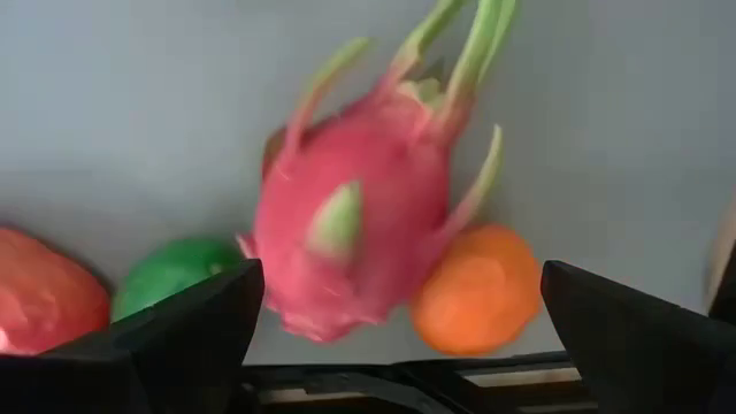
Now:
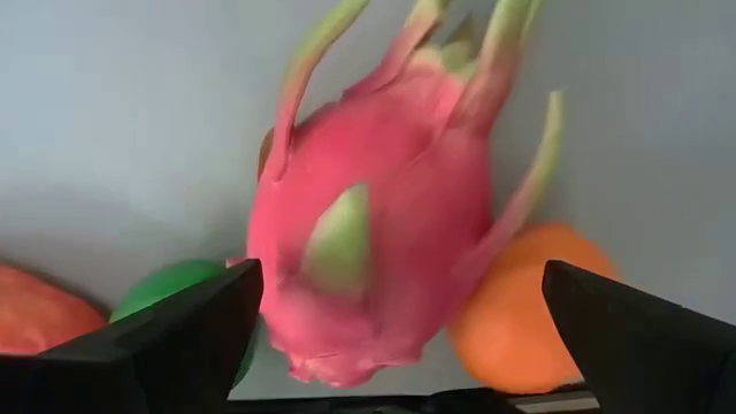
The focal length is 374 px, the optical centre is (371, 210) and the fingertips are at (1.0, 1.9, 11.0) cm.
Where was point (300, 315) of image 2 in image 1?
[297, 279]
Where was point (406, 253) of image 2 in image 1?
[385, 235]
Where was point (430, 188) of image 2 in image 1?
[403, 188]
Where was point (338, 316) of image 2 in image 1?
[327, 281]
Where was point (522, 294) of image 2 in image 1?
[469, 275]
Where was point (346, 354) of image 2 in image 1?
[329, 311]
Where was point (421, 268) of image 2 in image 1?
[394, 247]
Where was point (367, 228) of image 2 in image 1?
[358, 214]
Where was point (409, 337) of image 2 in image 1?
[381, 300]
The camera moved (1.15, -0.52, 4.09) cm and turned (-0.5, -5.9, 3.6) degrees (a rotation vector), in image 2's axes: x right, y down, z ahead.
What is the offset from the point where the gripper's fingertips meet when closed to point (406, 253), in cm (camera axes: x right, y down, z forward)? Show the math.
In image 1: (385, 235)
Lens distortion: small
Corrected for the turn = (385, 235) rotated by (0.5, 5.9, -3.6) degrees = (425, 230)
Disparity in y = 230 - 253 = -23 px
Pixels from centre = 230 - 210 = 20 px
Depth = (focal length * move down - pixels from centre * move ahead) / disparity = (374 * (-0.52) - 20 * 4.09) / (-23) = (-194.48 - 81.8) / (-23) = -276.28 / (-23) = 12.0 cm
Right of the camera = (x - centre x) * depth / focal length = (406 - 371) * 12.0 / 374 = 1.1 cm
Down from the camera = (y - centre y) * depth / focal length = (253 - 210) * 12.0 / 374 = 1.4 cm
From the fingertips = (right, down, depth) - fingertips = (1.1, 1.4, 12.0) - (1.0, 1.9, 11.0) = (0.1, -0.5, 1.0) cm
Would closing now pinch that exact spot? maybe
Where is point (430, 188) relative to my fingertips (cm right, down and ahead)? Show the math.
In image 1: (403, 188)
Lens distortion: small, but the parallax is too slight for a reliable depth
Depth by eye ~ 11.5 cm
Right of the camera = (x - centre x) * depth / focal length = (430 - 371) * 11.5 / 374 = 1.8 cm
Down from the camera = (y - centre y) * depth / focal length = (188 - 210) * 11.5 / 374 = -0.7 cm
From the fingertips = (right, down, depth) - fingertips = (1.8, -0.7, 11.5) - (1.0, 1.9, 11.0) = (0.8, -2.6, 0.5) cm
Would closing now pinch that exact spot? no
